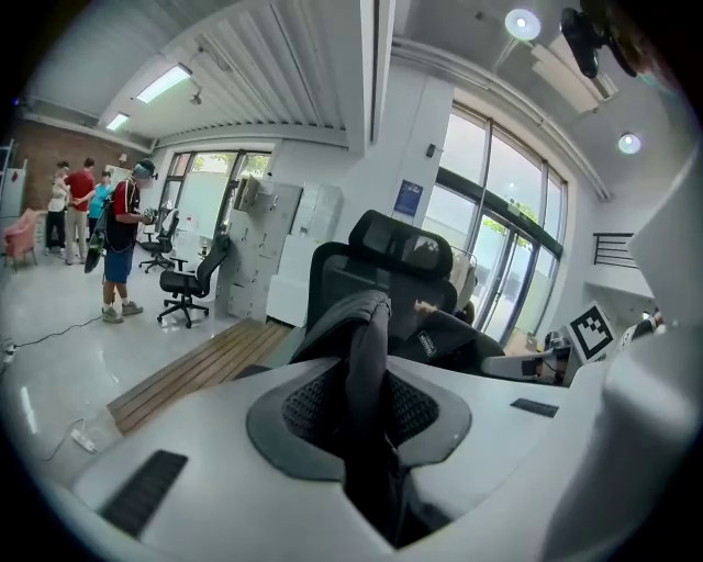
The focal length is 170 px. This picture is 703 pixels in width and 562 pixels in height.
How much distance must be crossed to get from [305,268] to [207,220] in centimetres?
253.1

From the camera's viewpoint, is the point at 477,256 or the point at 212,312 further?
the point at 477,256

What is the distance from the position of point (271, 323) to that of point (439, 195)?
3092 millimetres

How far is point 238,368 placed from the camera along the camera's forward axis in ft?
3.67

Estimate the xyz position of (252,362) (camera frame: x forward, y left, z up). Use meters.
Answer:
(1.223, 0.889, -0.740)

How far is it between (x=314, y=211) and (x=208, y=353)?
6.017ft

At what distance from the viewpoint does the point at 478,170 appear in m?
2.18

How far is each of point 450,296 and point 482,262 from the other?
2697mm

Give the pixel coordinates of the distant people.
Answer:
(115,236)

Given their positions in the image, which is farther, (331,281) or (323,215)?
(323,215)

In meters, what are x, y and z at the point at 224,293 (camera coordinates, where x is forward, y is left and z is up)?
(1.913, 1.754, -0.210)

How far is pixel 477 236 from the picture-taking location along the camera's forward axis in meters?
2.39

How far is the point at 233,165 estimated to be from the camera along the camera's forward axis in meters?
2.34

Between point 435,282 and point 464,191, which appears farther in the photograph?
point 464,191

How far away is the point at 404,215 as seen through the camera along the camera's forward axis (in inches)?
84.15

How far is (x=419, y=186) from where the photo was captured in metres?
2.07

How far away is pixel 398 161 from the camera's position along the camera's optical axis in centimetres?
203.9

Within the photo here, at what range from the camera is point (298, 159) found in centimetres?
208.5
